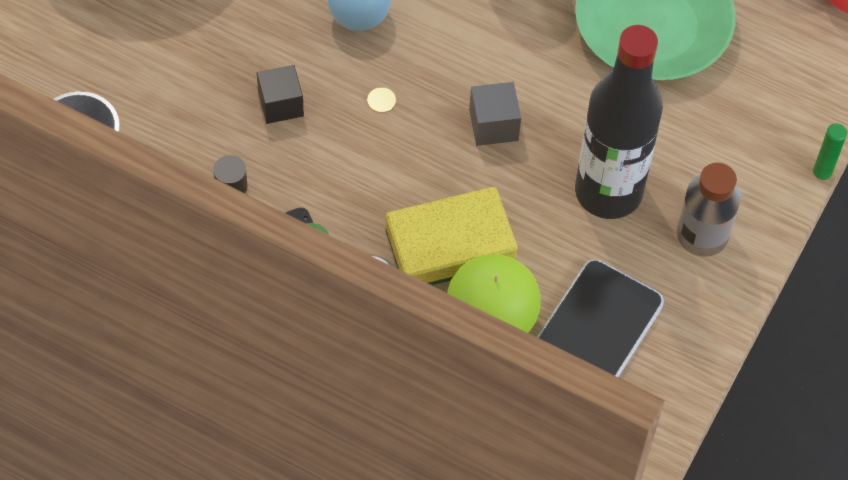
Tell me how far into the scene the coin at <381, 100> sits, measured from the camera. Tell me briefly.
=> 6.4 feet or so.
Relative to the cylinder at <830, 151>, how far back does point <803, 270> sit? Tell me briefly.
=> 3.1 feet.
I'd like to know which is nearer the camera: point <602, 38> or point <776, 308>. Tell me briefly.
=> Point <602, 38>, I think.
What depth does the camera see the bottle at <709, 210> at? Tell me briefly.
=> The bottle at <709, 210> sits about 6.0 feet away.
